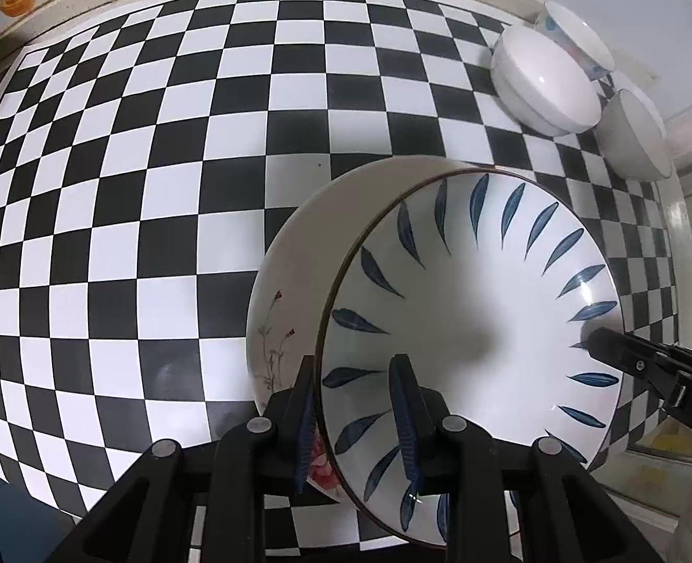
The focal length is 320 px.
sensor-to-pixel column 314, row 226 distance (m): 0.147
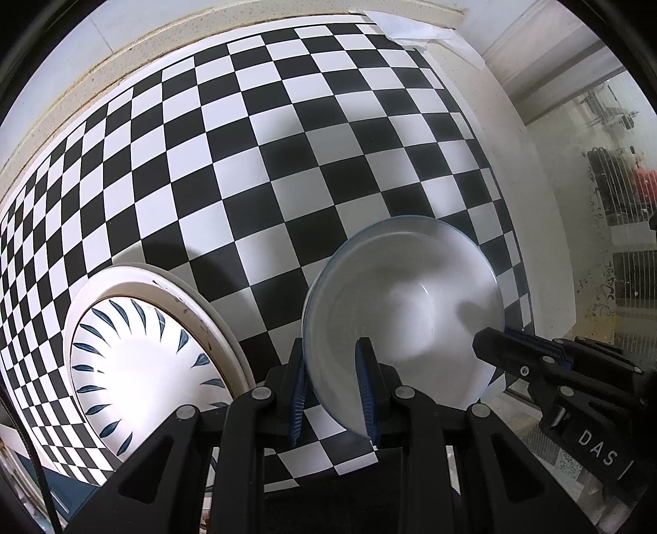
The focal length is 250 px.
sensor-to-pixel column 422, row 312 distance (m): 0.153
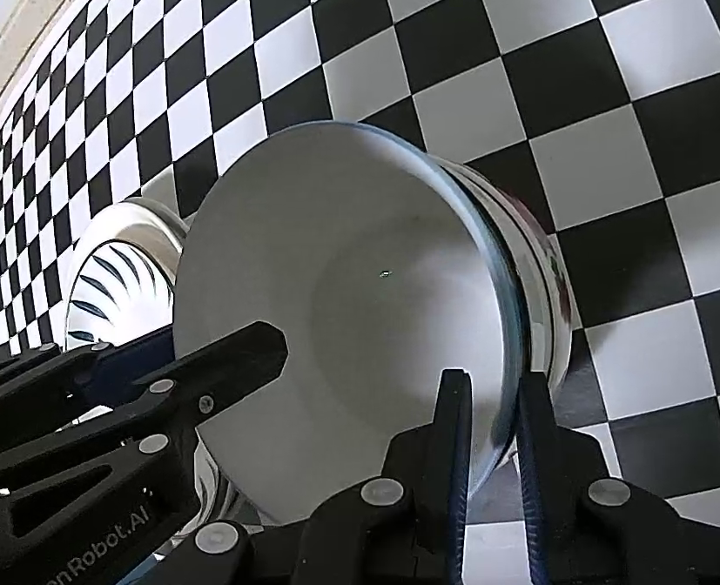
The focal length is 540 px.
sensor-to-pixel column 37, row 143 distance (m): 0.467
